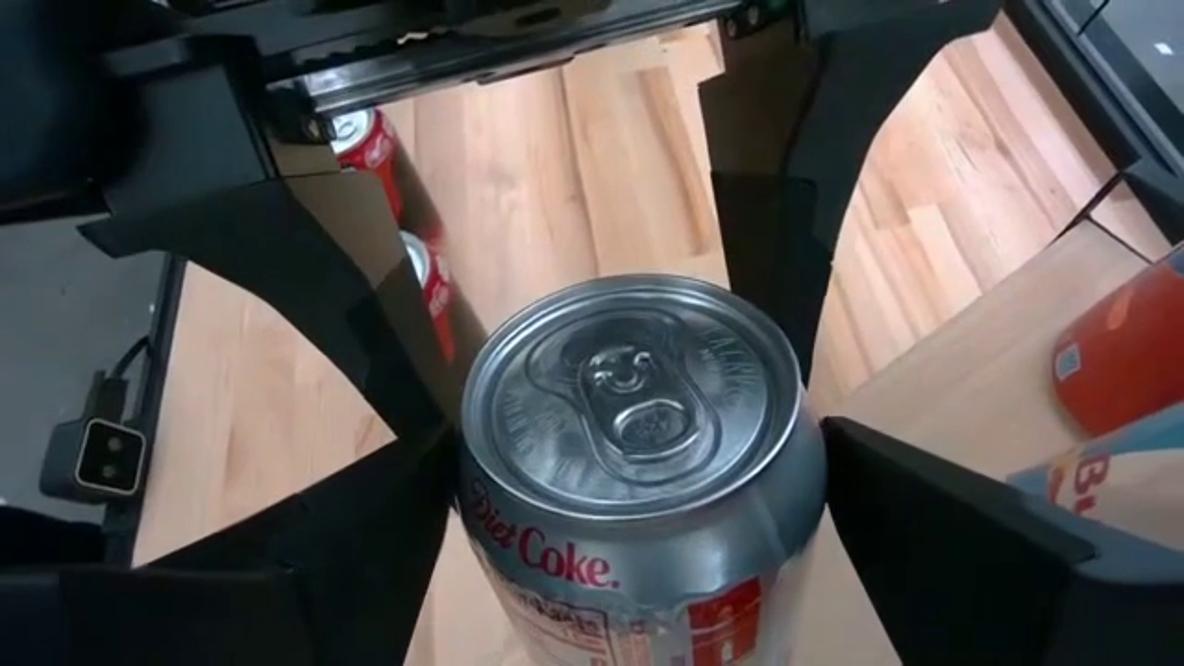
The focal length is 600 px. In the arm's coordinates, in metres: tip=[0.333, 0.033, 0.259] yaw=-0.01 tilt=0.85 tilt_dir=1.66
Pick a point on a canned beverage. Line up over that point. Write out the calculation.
Canned beverage: at (642, 456)
Spot straight below the gripper: (644, 439)
Gap right in the image: about -0.001 m
Gap up in the image: about -0.009 m
Image right, in the arm's axes = (cos(yaw), sin(yaw)) = (cos(-0.01), sin(-0.01)) = (1.000, -0.010)
Image up, in the arm's axes = (-sin(yaw), cos(yaw)) = (0.010, 1.000)
Move = gap right * image right + gap up * image up = -0.001 * (1.000, -0.010) + (-0.009) * (0.010, 1.000) = (-0.001, -0.009) m
Goal = tip + move = (0.333, 0.033) + (-0.001, -0.009) = (0.332, 0.024) m
Length of the move = sqrt((-0.001)^2 + (-0.009)^2) = 0.009 m
Lined up to begin with (within 0.02 m)? 0.009 < 0.02, so yes
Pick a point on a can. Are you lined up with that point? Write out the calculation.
Can: at (437, 278)
Spot straight below the gripper: (644, 439)
Gap right in the image: about -0.108 m
Gap up in the image: about 0.144 m
Image right, in the arm's axes = (cos(yaw), sin(yaw)) = (cos(-0.01), sin(-0.01)) = (1.000, -0.010)
Image up, in the arm's axes = (-sin(yaw), cos(yaw)) = (0.010, 1.000)
Move = gap right * image right + gap up * image up = -0.108 * (1.000, -0.010) + 0.144 * (0.010, 1.000) = (-0.107, 0.145) m
Goal = tip + move = (0.333, 0.033) + (-0.107, 0.145) = (0.226, 0.178) m
Length of the move = sqrt((-0.107)^2 + 0.145^2) = 0.180 m
Lined up (within 0.02 m)? 0.180 >= 0.02, so no
